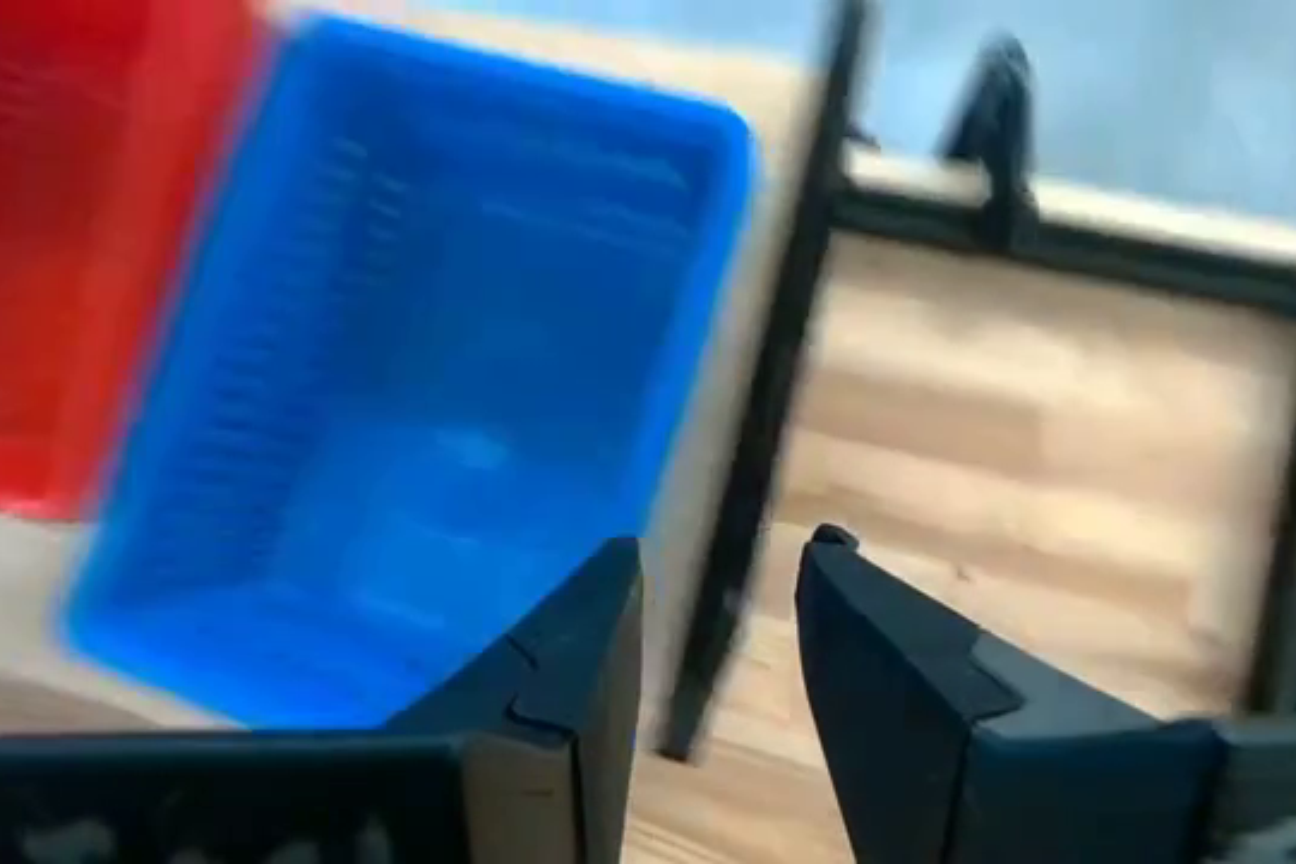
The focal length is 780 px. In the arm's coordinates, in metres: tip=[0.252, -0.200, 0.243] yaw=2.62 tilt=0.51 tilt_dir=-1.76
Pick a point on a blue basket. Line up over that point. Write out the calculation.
Blue basket: pixel (421, 502)
Going straight down, the gripper lands at: (753, 553)
Gap right in the image ≈ -0.092 m
Gap up in the image ≈ 0.013 m
Image right, in the arm's axes = (cos(yaw), sin(yaw)) = (cos(2.62), sin(2.62)) = (-0.867, 0.498)
Image up, in the arm's axes = (-sin(yaw), cos(yaw)) = (-0.498, -0.867)
Move = gap right * image right + gap up * image up = -0.092 * (-0.867, 0.498) + 0.013 * (-0.498, -0.867) = (0.073, -0.057) m
New position = tip + move = (0.252, -0.200) + (0.073, -0.057) = (0.325, -0.257) m
Distance to move = sqrt(0.073^2 + (-0.057)^2) = 0.093 m
Lined up already (within 0.02 m)? 0.093 >= 0.02, so no
